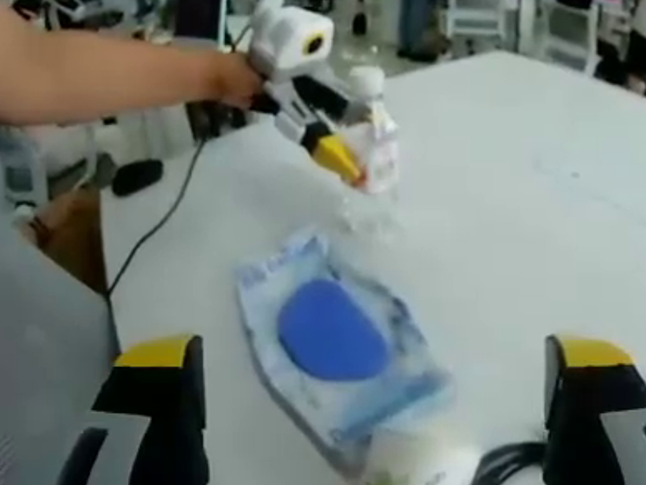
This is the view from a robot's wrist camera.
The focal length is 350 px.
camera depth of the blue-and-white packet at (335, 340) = 28 cm
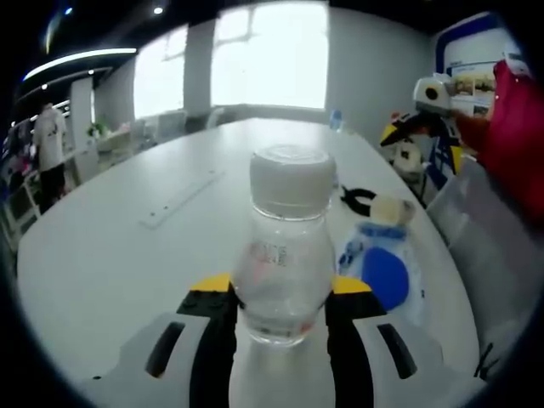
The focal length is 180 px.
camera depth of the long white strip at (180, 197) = 37 cm
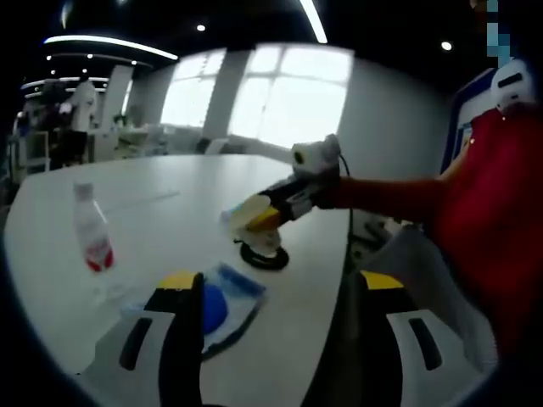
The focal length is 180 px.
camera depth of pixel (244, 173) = 109 cm
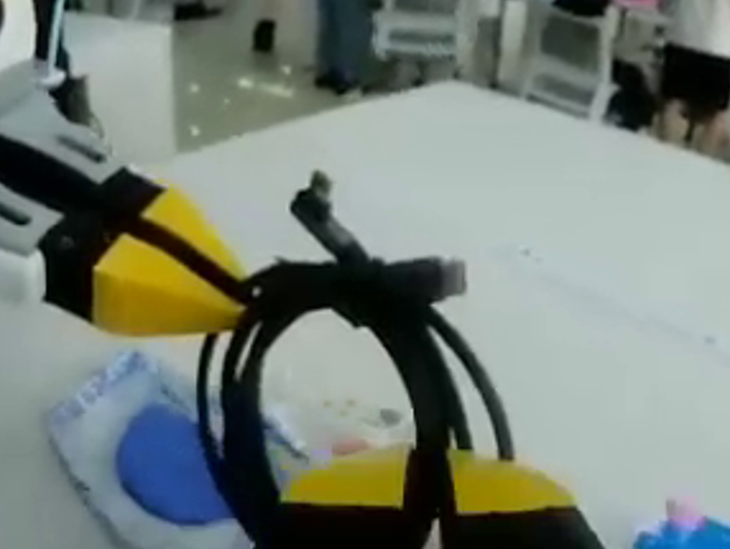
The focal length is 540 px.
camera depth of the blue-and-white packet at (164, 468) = 31 cm
